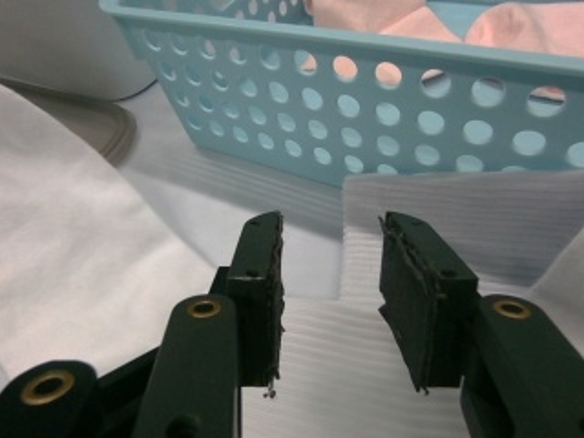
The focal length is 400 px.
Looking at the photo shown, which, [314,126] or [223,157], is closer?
[314,126]

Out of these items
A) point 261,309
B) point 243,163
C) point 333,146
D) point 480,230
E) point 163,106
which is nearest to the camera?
point 261,309

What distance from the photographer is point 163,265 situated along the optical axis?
17.5 cm

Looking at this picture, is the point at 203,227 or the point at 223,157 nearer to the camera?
the point at 203,227

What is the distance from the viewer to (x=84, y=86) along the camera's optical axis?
0.867 ft

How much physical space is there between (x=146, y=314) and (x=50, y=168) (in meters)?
0.082

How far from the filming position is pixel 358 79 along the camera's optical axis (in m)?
0.131

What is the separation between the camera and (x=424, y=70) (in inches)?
4.57

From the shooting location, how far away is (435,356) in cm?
6.8

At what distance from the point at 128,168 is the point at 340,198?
0.124 m

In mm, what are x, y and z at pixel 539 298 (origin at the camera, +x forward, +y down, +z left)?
(101, 21, -64)

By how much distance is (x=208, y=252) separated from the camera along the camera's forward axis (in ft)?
0.593

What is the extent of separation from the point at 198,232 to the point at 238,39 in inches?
3.51

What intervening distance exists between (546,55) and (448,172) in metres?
0.053

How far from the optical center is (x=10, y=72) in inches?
12.11

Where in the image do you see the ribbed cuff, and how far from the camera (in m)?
(460, 227), 0.148 m

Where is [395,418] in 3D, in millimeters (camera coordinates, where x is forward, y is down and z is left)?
(127, 65, -33)

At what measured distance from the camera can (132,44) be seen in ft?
0.585
